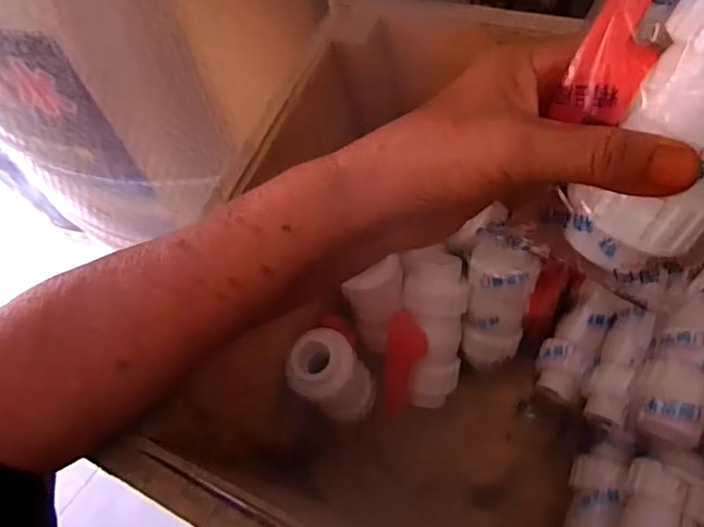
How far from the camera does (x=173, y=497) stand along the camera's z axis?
0.25 m

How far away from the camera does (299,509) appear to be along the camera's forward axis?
0.43 m

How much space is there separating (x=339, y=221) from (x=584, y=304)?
29.8 cm

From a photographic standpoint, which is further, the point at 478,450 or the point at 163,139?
the point at 163,139

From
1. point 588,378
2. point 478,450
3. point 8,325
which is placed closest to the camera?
point 8,325

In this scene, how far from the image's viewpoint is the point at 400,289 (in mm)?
452

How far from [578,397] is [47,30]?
1.637ft

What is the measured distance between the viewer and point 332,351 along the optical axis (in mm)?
401

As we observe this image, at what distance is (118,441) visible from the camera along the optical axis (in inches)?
10.27

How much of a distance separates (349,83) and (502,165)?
20.0cm

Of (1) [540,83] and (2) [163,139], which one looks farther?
(2) [163,139]

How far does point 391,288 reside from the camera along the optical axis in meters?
0.45

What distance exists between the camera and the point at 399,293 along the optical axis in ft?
1.48

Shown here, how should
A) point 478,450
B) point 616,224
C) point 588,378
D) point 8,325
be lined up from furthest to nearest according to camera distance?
point 478,450
point 588,378
point 8,325
point 616,224

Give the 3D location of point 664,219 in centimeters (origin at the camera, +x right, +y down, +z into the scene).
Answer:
(10.9, -1.5, 20.0)

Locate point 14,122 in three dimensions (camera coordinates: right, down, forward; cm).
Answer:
(-28.1, -11.8, 47.6)

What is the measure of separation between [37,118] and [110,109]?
102 millimetres

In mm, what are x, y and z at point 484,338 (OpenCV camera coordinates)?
(105, 60, 452)

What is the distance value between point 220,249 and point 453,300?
0.811 ft

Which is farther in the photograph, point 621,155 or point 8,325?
point 8,325

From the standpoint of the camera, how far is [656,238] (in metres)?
0.20

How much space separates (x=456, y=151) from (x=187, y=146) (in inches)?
17.97

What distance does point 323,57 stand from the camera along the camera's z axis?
0.35 metres
